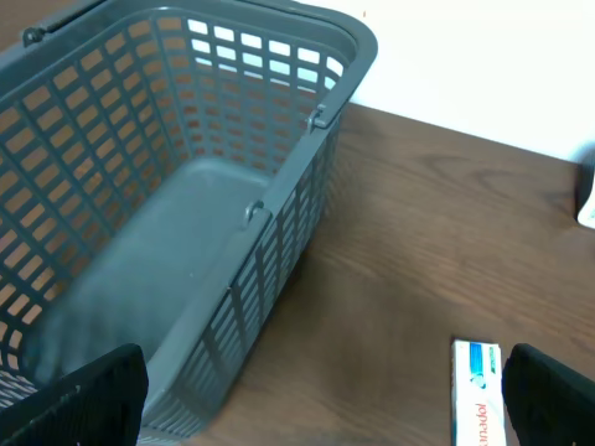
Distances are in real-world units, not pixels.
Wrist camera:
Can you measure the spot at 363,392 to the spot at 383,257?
184 millimeters
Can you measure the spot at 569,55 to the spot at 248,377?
616 millimeters
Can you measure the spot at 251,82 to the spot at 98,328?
333 millimeters
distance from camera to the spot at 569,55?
548 millimeters
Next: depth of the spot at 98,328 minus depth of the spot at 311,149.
178 millimeters
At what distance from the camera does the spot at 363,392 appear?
449 millimeters
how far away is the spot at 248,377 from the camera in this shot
462 millimeters
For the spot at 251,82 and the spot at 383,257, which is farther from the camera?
the spot at 383,257
